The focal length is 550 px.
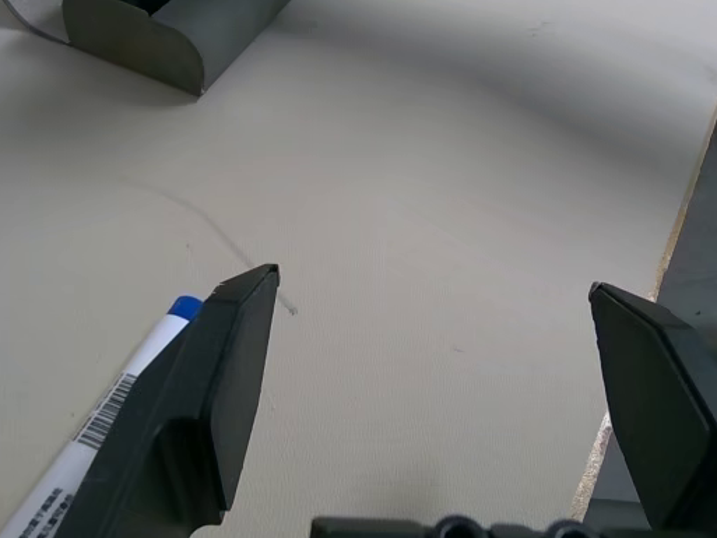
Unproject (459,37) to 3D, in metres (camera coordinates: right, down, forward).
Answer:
(0.055, -0.126, 0.295)

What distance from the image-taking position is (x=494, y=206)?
225 mm

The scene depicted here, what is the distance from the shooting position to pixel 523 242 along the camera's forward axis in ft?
0.708

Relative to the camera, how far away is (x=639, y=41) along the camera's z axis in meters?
0.337

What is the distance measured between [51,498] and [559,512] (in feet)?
0.444

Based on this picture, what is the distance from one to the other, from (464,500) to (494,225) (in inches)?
4.25

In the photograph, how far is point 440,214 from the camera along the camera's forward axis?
21.5 cm

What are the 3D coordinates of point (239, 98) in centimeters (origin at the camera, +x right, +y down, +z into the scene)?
(-5.0, -7.1, 23.2)

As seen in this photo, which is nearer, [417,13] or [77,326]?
[77,326]

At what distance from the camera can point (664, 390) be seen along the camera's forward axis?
0.089 meters

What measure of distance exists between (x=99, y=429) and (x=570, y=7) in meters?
0.354

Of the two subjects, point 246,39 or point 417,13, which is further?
point 417,13

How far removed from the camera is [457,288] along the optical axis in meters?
0.196

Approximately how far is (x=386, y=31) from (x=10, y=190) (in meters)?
0.190

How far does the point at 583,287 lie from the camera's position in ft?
0.685

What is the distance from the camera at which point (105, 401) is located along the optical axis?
151 millimetres

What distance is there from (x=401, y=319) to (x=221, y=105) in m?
0.118

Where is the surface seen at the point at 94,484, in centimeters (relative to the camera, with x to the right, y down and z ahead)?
(-3.5, 2.8, 7.4)

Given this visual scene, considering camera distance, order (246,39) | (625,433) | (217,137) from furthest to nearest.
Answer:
(246,39) > (217,137) > (625,433)

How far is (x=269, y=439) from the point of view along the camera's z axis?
0.153 metres

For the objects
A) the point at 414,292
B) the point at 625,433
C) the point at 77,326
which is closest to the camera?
the point at 625,433

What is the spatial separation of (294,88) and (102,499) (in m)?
0.203

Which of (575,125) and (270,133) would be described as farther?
(575,125)
